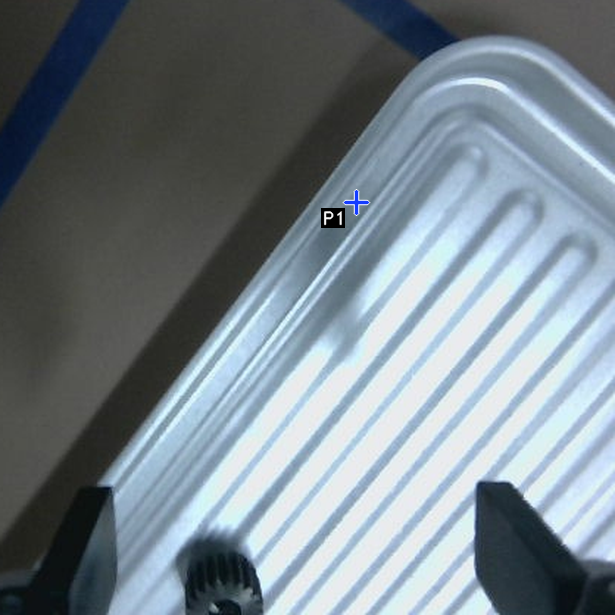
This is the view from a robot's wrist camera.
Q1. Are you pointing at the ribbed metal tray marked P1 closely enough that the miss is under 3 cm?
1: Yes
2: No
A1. 2

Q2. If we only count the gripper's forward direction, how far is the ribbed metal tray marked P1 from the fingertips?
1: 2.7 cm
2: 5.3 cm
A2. 1

